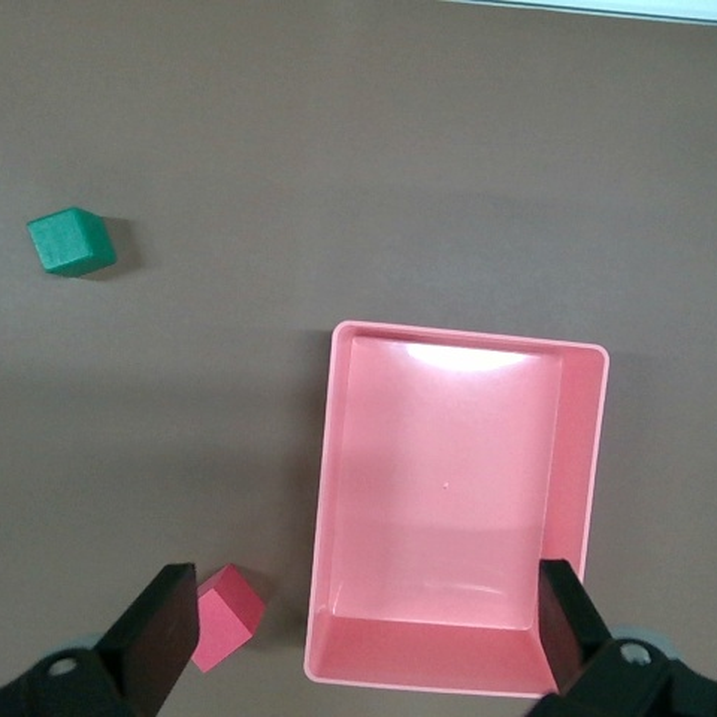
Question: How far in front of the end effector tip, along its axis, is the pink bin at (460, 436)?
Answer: The pink bin lies ahead of the gripper tips, along the gripper axis, by 0.426 m.

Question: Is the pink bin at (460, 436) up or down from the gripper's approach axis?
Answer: To aim directly at the pink bin at (460, 436), the end effector must shift, in its own frame, down.

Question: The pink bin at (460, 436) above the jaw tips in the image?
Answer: Yes.

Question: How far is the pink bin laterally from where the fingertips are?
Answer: Relative to the jaws, the side-to-side position of the pink bin is 0.070 m to the right.

